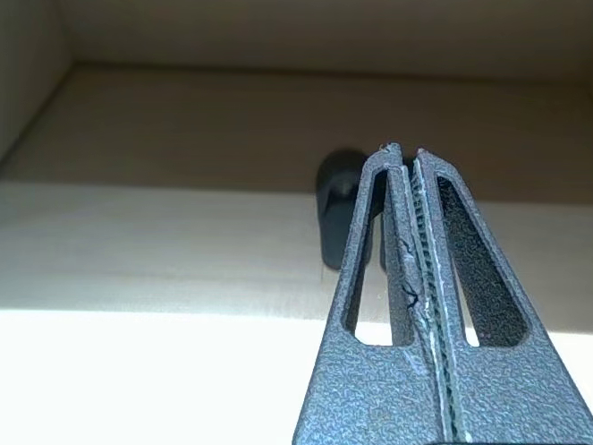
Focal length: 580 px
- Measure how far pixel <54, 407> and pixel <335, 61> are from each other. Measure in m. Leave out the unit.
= 0.847
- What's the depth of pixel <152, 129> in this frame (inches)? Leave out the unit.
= 45.9
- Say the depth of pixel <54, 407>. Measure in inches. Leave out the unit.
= 31.6
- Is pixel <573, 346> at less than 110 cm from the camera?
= yes
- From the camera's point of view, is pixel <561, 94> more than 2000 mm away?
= no
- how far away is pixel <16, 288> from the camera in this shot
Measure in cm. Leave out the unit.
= 93.5
